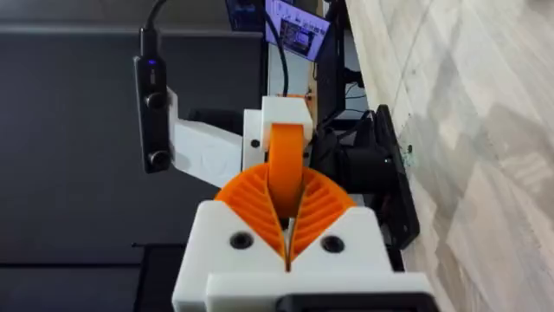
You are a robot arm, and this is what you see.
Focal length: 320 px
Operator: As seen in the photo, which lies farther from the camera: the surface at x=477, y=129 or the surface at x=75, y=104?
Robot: the surface at x=75, y=104
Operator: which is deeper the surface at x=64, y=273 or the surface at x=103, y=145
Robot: the surface at x=103, y=145
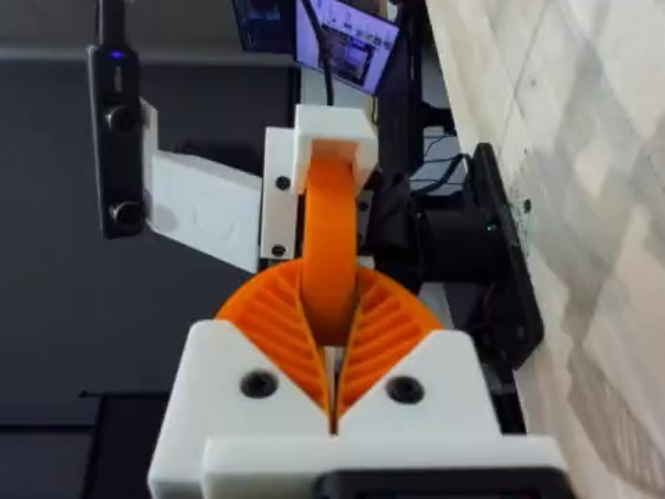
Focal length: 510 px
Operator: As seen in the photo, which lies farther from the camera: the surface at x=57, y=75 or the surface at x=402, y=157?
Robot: the surface at x=57, y=75
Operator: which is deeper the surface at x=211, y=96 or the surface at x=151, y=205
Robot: the surface at x=211, y=96
